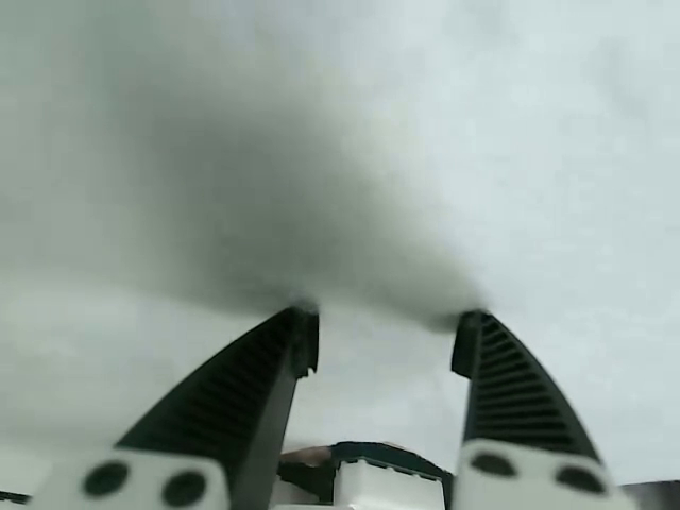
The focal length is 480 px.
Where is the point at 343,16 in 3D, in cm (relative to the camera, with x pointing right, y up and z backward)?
(0.1, 3.4, -7.2)

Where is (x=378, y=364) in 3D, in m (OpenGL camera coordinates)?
(0.014, -0.038, -0.159)

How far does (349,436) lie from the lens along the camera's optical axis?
21.5 cm

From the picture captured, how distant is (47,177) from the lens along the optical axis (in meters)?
0.098

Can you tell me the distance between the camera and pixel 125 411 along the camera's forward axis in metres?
0.198

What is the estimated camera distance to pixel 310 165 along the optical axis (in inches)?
3.67

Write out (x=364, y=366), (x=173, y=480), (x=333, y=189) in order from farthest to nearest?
(x=364, y=366) > (x=333, y=189) > (x=173, y=480)

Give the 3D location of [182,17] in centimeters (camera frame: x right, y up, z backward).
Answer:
(-2.3, 3.4, -7.2)

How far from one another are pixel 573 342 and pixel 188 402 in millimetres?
112

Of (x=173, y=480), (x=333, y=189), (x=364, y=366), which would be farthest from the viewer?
(x=364, y=366)

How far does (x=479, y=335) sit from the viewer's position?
0.115 meters

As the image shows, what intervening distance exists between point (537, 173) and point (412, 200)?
24 mm

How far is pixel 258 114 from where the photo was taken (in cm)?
8.4

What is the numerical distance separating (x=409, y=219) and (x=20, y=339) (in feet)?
0.418

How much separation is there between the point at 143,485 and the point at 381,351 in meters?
0.094

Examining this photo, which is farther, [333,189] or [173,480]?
[333,189]

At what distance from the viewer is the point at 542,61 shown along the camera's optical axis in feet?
0.252

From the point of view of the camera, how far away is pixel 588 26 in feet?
0.237

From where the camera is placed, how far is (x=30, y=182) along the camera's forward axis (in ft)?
0.324

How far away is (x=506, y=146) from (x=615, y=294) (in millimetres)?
62

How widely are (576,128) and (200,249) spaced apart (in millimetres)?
83

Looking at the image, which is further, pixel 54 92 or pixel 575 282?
pixel 575 282
